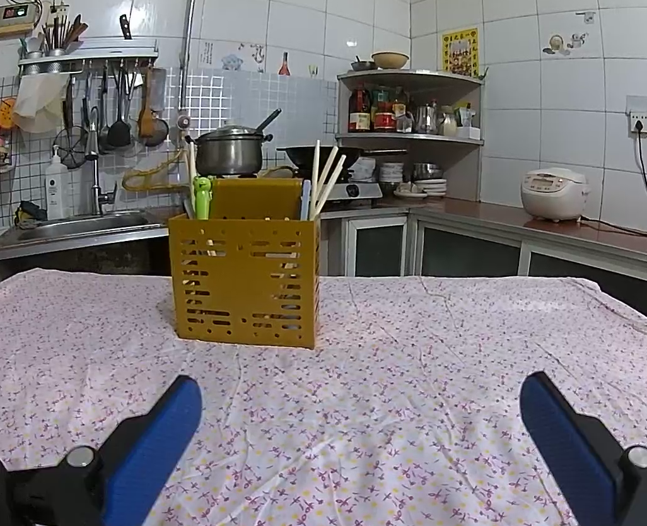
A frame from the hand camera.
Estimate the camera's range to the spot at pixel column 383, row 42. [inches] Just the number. 77.7
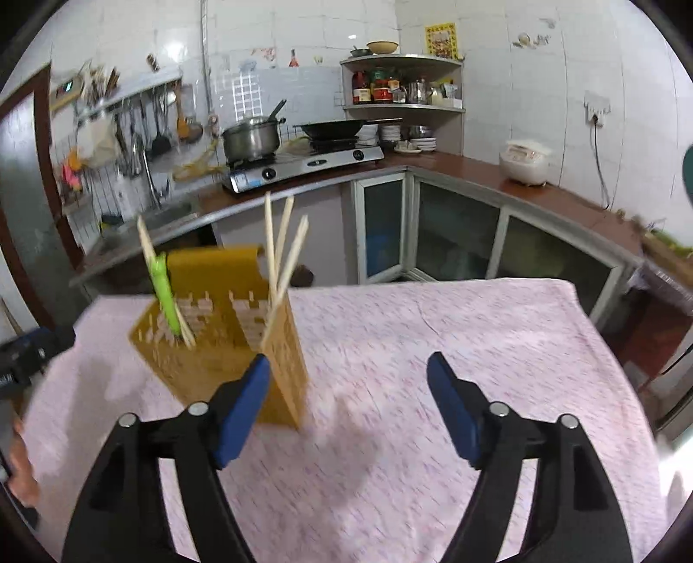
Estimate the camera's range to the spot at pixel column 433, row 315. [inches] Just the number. 14.3
